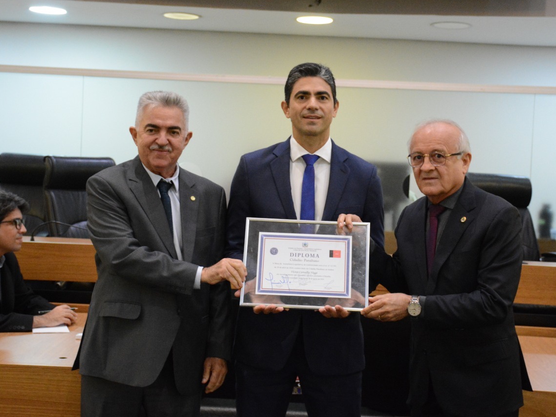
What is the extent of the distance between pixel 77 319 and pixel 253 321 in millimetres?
1322

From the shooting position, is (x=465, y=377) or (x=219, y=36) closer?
(x=465, y=377)

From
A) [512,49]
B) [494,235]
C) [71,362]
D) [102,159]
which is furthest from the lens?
[512,49]

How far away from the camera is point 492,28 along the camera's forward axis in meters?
5.91

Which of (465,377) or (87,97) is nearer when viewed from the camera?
(465,377)

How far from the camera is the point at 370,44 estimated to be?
22.4ft

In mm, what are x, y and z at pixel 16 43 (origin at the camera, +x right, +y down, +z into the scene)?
(-2632, -1663, 6955)

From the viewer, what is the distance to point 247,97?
17.0 ft

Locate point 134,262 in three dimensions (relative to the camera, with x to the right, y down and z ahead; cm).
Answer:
(-40, 15, 191)

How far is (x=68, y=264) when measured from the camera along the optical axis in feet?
11.2

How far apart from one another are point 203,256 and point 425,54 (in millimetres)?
5310

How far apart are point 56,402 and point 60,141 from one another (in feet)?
12.1

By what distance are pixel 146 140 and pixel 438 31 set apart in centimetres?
480

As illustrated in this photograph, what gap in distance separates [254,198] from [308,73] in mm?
417

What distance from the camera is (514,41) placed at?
21.6ft

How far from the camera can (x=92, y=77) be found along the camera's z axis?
17.9 ft

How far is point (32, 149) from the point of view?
19.0 ft

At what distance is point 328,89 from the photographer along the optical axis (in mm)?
2079

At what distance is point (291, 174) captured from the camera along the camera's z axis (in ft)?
6.94

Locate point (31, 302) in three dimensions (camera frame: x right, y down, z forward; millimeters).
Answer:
(-1125, 427, 3169)

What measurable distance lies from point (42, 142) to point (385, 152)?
9.34 ft

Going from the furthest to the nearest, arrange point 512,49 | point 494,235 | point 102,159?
point 512,49 > point 102,159 > point 494,235

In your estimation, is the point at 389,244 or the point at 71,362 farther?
the point at 389,244
